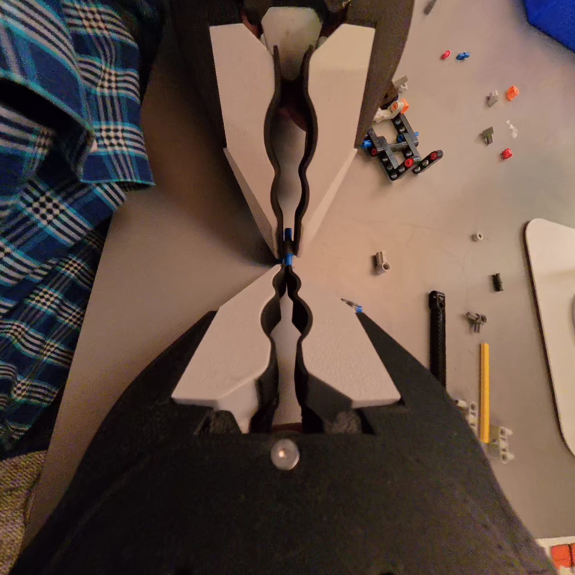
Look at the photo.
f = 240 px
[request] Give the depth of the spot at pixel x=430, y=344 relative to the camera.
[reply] 7.1 in
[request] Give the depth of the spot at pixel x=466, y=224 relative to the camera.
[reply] 8.8 in
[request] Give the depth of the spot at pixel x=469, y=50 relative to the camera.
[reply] 11.4 in
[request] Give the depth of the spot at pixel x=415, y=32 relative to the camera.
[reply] 10.4 in
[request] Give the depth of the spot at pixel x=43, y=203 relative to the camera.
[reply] 3.3 in
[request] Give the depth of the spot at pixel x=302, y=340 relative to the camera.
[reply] 3.2 in
